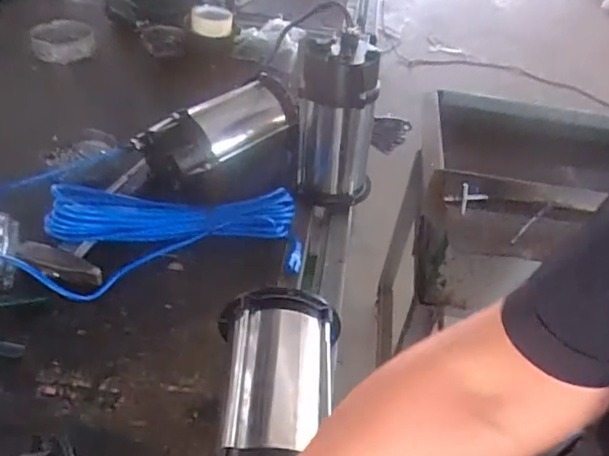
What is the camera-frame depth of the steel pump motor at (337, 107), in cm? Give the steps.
Edge pixels: (341, 33), (337, 203)
Actual size across the view: about 27.5 cm
Apparent size = sqrt((341 - 337)^2 + (203 - 33)^2) = 170 px
Focal length: about 550 px
Depth = focal length * actual size / apparent size = 550 * 27.5 / 170 = 89.0 cm
